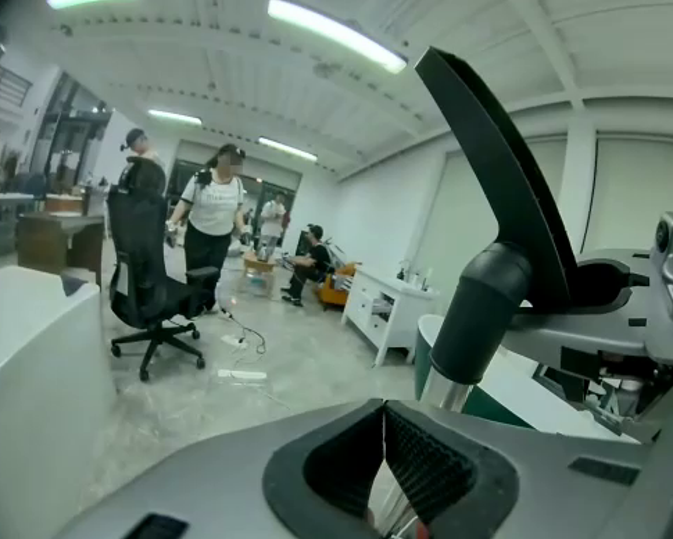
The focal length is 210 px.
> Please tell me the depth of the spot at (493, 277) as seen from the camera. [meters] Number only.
0.088
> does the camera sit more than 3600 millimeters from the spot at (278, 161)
Yep
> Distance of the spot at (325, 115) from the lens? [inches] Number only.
123.4
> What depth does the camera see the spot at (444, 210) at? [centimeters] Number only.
226.6
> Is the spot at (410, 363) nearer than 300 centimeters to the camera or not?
Yep
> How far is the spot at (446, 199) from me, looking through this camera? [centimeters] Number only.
229.2
